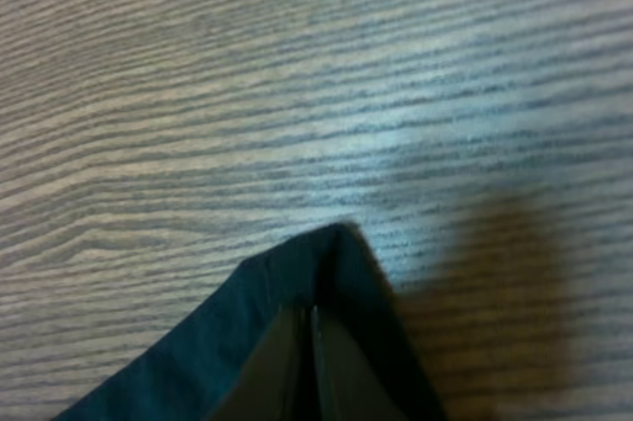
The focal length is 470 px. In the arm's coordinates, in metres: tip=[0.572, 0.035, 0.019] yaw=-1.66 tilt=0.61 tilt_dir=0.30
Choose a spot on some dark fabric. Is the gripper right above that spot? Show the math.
Dark fabric: at (172, 385)
Where the gripper would land: (329, 309)
Offset right in the picture ≈ -0.042 m
Offset up in the picture ≈ -0.021 m
Picture right, in the arm's axes = (cos(yaw), sin(yaw)) = (cos(-1.66), sin(-1.66)) = (-0.089, -0.996)
Picture up, in the arm's axes = (-sin(yaw), cos(yaw)) = (0.996, -0.089)
Move = offset right * picture right + offset up * picture up = -0.042 * (-0.089, -0.996) + (-0.021) * (0.996, -0.089) = (-0.017, 0.044) m
New position = tip + move = (0.572, 0.035) + (-0.017, 0.044) = (0.555, 0.079) m
Distance to move = sqrt((-0.017)^2 + 0.044^2) = 0.047 m
Lined up (within 0.02 m)? 0.047 >= 0.02, so no
